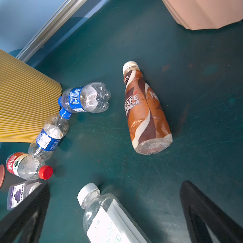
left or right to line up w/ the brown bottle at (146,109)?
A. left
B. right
B. right
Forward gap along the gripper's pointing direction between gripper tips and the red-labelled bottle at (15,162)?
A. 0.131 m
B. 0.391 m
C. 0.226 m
C. 0.226 m
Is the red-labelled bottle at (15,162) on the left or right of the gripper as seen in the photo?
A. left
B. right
A. left
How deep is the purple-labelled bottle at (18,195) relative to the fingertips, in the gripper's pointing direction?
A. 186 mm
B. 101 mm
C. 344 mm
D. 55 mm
A. 186 mm
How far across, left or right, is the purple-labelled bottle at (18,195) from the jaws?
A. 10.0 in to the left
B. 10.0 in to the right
A. 10.0 in to the left
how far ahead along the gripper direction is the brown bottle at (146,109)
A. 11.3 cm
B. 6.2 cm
A. 11.3 cm
